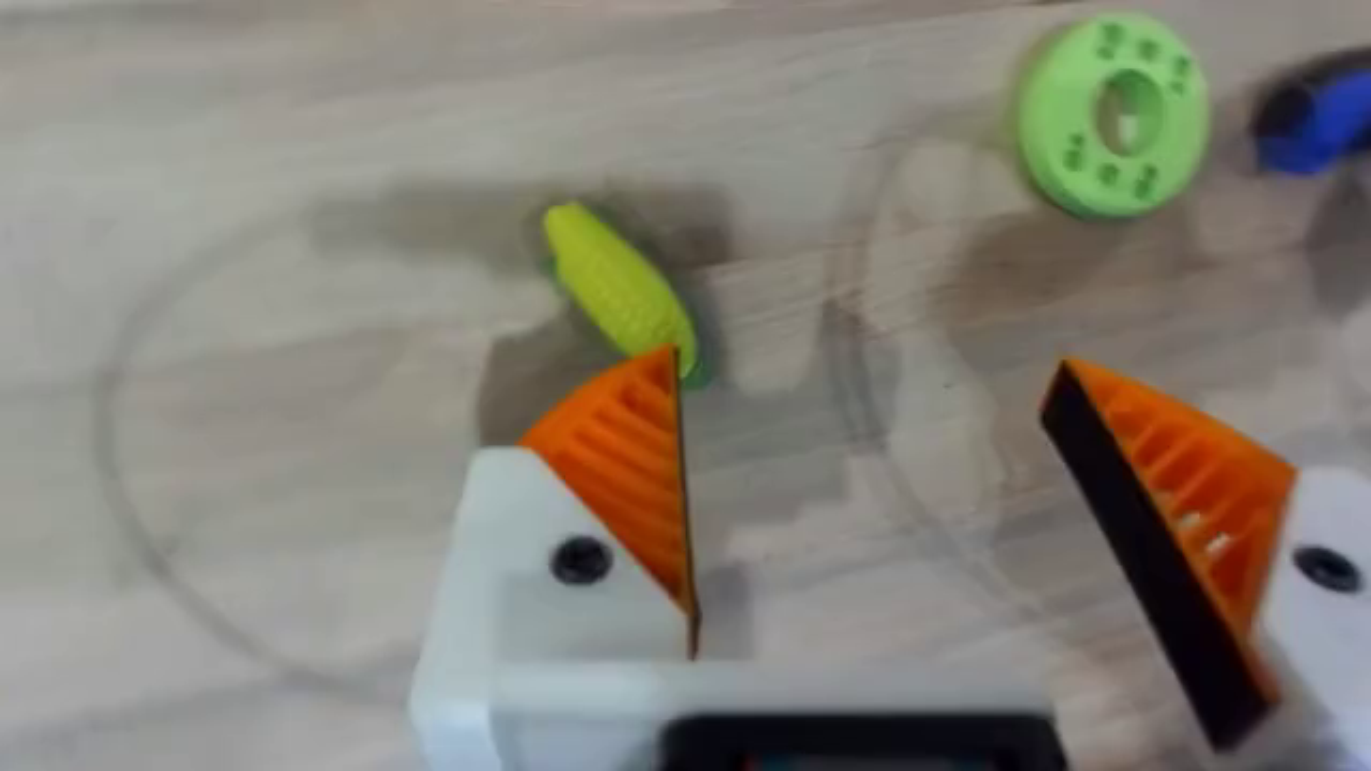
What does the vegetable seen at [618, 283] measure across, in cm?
Approximately 3.4 cm.
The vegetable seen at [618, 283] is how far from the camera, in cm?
It's 31.1 cm away.
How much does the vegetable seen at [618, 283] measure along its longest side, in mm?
My estimate is 90 mm.
